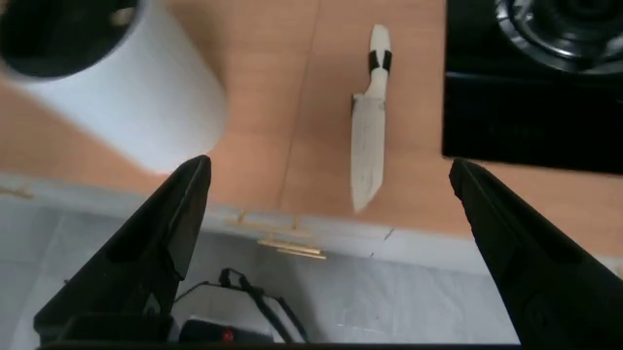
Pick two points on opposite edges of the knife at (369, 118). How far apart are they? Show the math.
Physical span ≈ 4.4 cm
Opposite edges: (352, 117), (385, 119)
Apparent span = sqrt((385 - 352)^2 + (119 - 117)^2) = 33 px
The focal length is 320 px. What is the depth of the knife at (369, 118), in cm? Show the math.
Distance = focal length * physical span / apparent span = 320 * 4.4 / 33 = 42.7 cm
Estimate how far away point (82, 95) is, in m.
0.277
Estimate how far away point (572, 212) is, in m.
0.374
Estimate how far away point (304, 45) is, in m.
0.508
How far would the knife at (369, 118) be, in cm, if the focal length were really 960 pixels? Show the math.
Distance = focal length * physical span / apparent span = 960 * 4.4 / 33 = 128.0 cm
